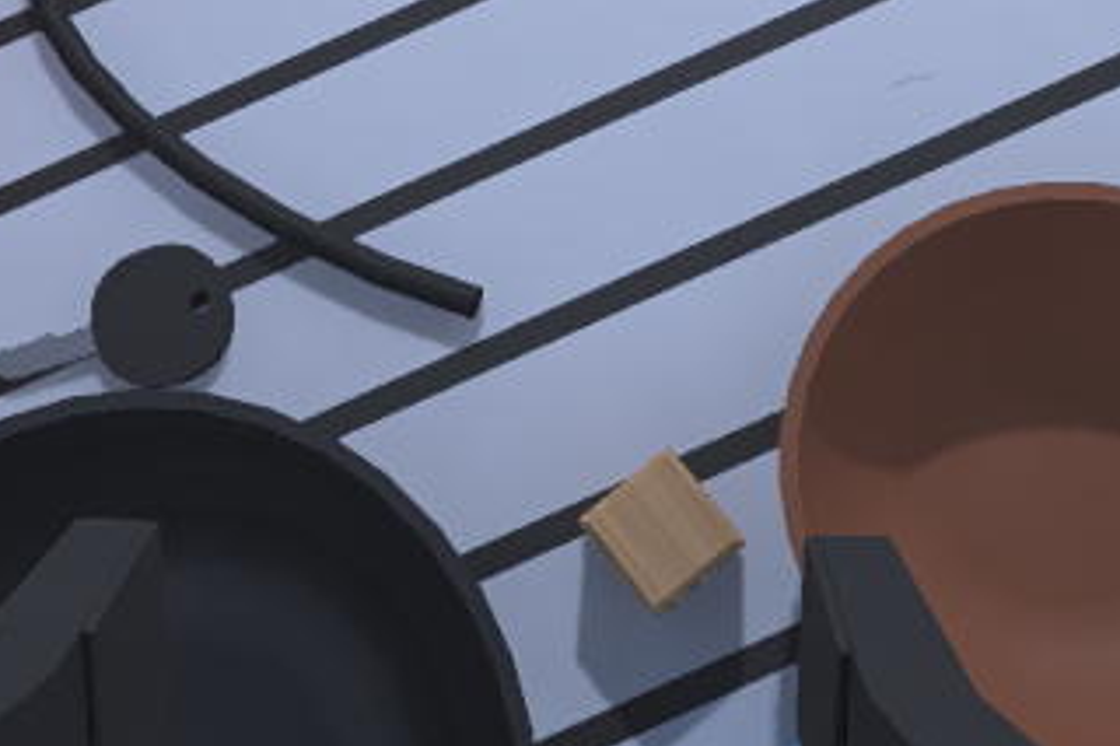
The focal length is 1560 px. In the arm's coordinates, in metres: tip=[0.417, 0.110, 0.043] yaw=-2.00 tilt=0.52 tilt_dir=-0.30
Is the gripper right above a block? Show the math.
Block: pixel (663, 534)
Going straight down, the gripper lands at: (576, 629)
Error right in the picture ≈ 0.015 m
Error up in the picture ≈ 0.016 m
Picture right, in the arm's axes = (cos(yaw), sin(yaw)) = (cos(-2.00), sin(-2.00)) = (-0.416, -0.909)
Picture up, in the arm's axes = (-sin(yaw), cos(yaw)) = (0.909, -0.416)
Move = error right × picture right + error up × picture up = 0.015 × (-0.416, -0.909) + 0.016 × (0.909, -0.416) = (0.008, -0.020) m
Target = tip + move = (0.417, 0.110) + (0.008, -0.020) = (0.425, 0.090) m
Length of the move = √(0.008² + (-0.020)²) = 0.022 m
Lined up (within 0.02 m)? 0.022 ≥ 0.02, so no
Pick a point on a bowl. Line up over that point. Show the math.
Bowl: pixel (285, 730)
Going straight down, the gripper lands at: (576, 629)
Error right in the picture ≈ -0.051 m
Error up in the picture ≈ -0.018 m
Picture right, in the arm's axes = (cos(yaw), sin(yaw)) = (cos(-2.00), sin(-2.00)) = (-0.416, -0.909)
Picture up, in the arm's axes = (-sin(yaw), cos(yaw)) = (0.909, -0.416)
Move = error right × picture right + error up × picture up = -0.051 × (-0.416, -0.909) + (-0.018) × (0.909, -0.416) = (0.005, 0.054) m
Target = tip + move = (0.417, 0.110) + (0.005, 0.054) = (0.422, 0.164) m
Length of the move = √(0.005² + 0.054²) = 0.054 m
Lined up to begin with (within 0.02 m)? 0.054 ≥ 0.02, so no
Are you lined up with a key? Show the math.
Key: pixel (141, 323)
Going straight down, the gripper lands at: (576, 629)
Error right in the picture ≈ -0.084 m
Error up in the picture ≈ 0.055 m
Picture right, in the arm's axes = (cos(yaw), sin(yaw)) = (cos(-2.00), sin(-2.00)) = (-0.416, -0.909)
Picture up, in the arm's axes = (-sin(yaw), cos(yaw)) = (0.909, -0.416)
Move = error right × picture right + error up × picture up = -0.084 × (-0.416, -0.909) + 0.055 × (0.909, -0.416) = (0.085, 0.053) m
Target = tip + move = (0.417, 0.110) + (0.085, 0.053) = (0.502, 0.163) m
Length of the move = √(0.085² + 0.053²) = 0.100 m
Lined up (within 0.02 m)? 0.100 ≥ 0.02, so no
